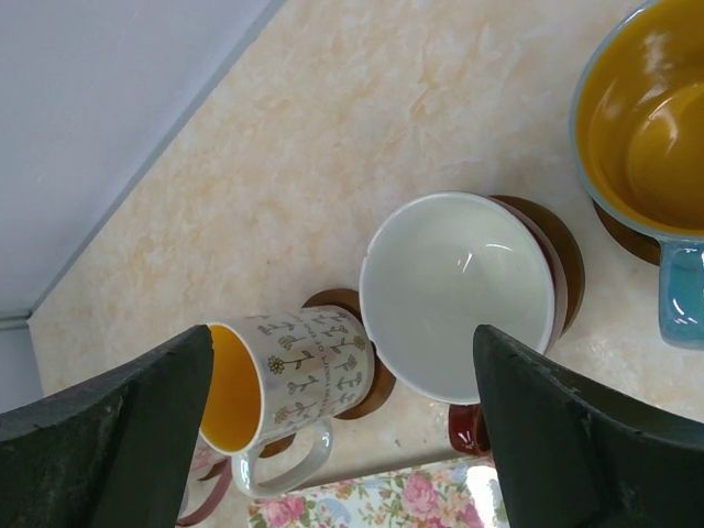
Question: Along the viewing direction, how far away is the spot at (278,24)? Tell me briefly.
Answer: From the lens, the spot at (278,24) is about 450 mm away.

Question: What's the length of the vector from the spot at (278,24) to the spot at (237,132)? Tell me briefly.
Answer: distance from the spot at (278,24) to the spot at (237,132) is roughly 112 mm

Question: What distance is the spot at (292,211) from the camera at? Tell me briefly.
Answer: The spot at (292,211) sits 445 mm from the camera.

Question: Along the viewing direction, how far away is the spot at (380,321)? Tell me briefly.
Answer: In camera coordinates, the spot at (380,321) has a depth of 285 mm.

